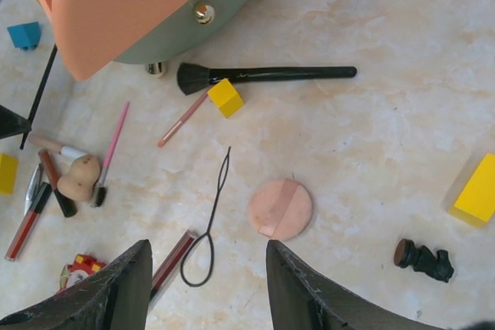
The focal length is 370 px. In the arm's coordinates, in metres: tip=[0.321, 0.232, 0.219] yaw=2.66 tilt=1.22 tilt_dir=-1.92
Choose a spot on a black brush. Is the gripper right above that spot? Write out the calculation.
Black brush: at (197, 77)
Spot straight below the gripper: (289, 288)
Offset right in the picture: about -0.082 m
Offset up in the picture: about 0.227 m
Picture right, in the arm's axes = (cos(yaw), sin(yaw)) = (cos(2.66), sin(2.66)) = (-0.886, 0.463)
Picture up, in the arm's axes = (-sin(yaw), cos(yaw)) = (-0.463, -0.886)
Move = offset right * picture right + offset up * picture up = -0.082 * (-0.886, 0.463) + 0.227 * (-0.463, -0.886) = (-0.032, -0.239) m
New position = tip + move = (0.321, 0.232) + (-0.032, -0.239) = (0.289, -0.007) m
Length of the move = sqrt((-0.032)^2 + (-0.239)^2) = 0.241 m
Lined up (within 0.02 m)? 0.241 >= 0.02, so no
